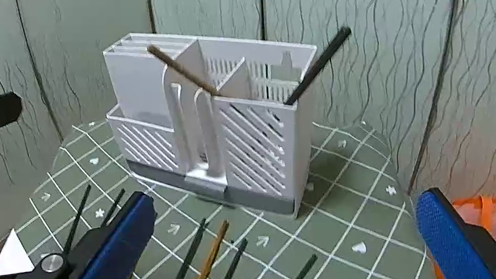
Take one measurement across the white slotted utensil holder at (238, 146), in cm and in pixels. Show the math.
Physical size ≈ 18.3 cm
Edges: (200, 194), (211, 37)
Size in the image = sqrt((211 - 200)^2 + (194 - 37)^2) = 157 px
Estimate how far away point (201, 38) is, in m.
0.357
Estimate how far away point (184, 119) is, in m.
0.328
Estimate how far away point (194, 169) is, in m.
0.377
